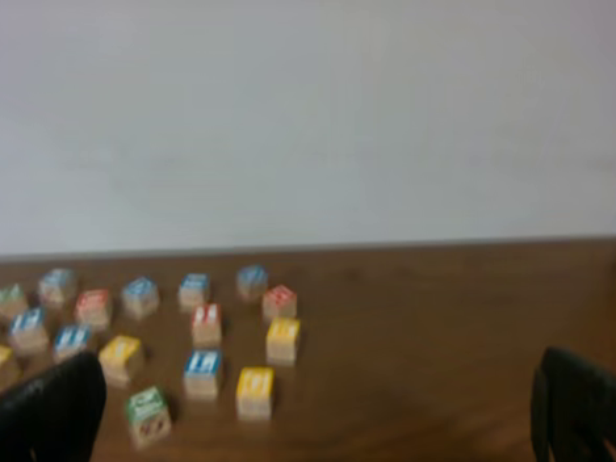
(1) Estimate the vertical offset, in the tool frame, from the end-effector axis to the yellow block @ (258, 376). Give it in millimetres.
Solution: down 212 mm
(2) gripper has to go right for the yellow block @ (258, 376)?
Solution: no
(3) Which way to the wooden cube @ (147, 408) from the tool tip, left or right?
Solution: left
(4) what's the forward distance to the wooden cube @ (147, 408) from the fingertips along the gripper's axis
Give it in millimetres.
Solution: 197 mm
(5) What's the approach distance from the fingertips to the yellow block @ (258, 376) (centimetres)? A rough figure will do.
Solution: 23 cm
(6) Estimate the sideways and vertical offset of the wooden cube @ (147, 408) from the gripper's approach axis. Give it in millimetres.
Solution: left 144 mm, down 218 mm
